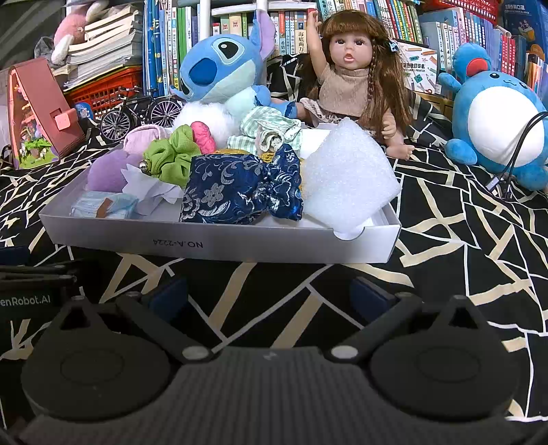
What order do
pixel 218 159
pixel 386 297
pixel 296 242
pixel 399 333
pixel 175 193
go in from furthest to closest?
pixel 175 193, pixel 218 159, pixel 296 242, pixel 386 297, pixel 399 333

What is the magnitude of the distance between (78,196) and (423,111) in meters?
0.558

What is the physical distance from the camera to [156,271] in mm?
165

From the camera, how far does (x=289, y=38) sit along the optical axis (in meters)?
0.408

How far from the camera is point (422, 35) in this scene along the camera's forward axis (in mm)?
373

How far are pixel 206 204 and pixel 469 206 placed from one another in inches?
10.83

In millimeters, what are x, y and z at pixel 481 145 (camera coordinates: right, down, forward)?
(332, -117, 289)

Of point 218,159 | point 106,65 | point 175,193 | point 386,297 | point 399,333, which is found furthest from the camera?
point 106,65

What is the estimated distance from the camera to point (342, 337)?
0.126m

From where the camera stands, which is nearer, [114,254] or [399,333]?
[399,333]

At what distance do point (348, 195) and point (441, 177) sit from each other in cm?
20.7

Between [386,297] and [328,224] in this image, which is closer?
[386,297]

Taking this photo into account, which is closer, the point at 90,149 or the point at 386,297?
the point at 386,297

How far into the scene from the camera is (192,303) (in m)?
0.145

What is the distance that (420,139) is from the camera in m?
0.370

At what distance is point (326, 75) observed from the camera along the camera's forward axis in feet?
1.169

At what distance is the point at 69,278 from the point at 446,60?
2.127 feet

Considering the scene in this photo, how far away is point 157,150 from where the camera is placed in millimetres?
240

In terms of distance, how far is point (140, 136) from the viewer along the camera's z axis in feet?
0.898

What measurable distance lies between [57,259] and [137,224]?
0.357 feet

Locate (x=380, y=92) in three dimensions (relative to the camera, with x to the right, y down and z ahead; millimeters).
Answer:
(166, -193, 327)

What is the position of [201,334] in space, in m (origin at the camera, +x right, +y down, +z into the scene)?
(-0.039, 0.064, 0.129)

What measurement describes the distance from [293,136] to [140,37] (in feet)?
1.446
